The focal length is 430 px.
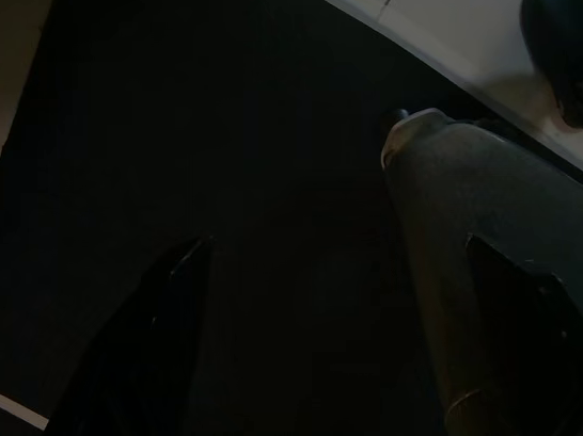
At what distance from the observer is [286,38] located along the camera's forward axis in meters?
0.536

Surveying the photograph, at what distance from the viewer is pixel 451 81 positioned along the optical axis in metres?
0.529

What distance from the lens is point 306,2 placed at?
0.523 m

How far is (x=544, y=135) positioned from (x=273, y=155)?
363 millimetres

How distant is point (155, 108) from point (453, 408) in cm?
56.1

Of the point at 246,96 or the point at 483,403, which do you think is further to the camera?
the point at 246,96

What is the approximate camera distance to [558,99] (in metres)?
0.515

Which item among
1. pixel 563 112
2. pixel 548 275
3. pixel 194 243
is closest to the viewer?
pixel 548 275

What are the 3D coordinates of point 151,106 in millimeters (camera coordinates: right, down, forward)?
(-187, -150, 577)

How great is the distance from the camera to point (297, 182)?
58.1cm

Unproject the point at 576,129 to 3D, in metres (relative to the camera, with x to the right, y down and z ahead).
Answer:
(0.380, -0.118, 0.545)

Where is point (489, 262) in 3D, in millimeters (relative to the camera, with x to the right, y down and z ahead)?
(44, 10, 92)

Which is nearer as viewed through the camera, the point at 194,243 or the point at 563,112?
the point at 194,243

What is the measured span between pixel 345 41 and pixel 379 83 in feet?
0.225

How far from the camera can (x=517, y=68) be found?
52.2cm

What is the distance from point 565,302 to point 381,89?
1.657ft

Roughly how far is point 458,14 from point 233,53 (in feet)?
0.942

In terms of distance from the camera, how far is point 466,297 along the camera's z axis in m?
0.105

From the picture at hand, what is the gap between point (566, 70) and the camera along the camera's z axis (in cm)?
49.1

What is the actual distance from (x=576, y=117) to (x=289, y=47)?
36.4 centimetres

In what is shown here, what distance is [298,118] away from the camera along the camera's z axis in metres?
0.560

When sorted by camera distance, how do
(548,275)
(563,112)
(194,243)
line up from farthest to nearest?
(563,112)
(194,243)
(548,275)

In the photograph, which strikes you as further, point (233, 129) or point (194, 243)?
point (233, 129)
